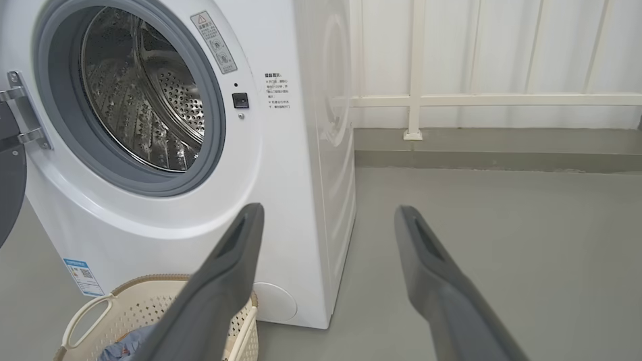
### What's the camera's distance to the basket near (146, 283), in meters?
0.624 meters.

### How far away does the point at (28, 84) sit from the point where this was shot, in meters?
0.510 meters.

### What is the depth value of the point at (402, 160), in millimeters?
1213 millimeters.

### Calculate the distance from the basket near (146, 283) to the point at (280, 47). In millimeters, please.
503 millimeters.

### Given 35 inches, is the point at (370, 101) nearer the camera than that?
No.

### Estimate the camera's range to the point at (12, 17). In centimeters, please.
44.5 centimeters.

